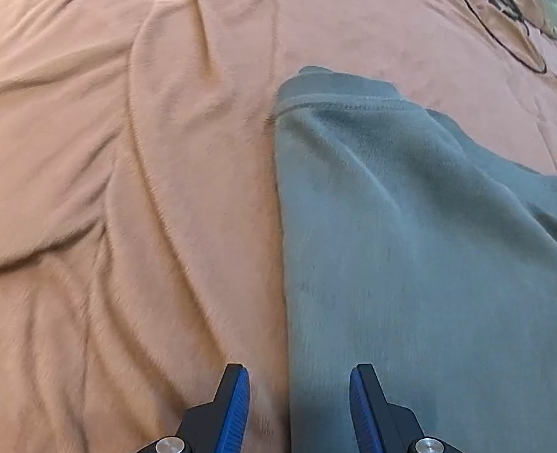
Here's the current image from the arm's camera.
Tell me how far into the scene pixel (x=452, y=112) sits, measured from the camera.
10.5 inches.
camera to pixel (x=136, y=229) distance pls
5.7 inches.
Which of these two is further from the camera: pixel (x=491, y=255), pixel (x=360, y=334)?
Pixel (x=491, y=255).
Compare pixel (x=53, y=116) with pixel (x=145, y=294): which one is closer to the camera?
Pixel (x=145, y=294).
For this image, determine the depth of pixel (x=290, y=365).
5.3 inches.
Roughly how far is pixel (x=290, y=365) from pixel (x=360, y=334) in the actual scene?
1.2 inches.
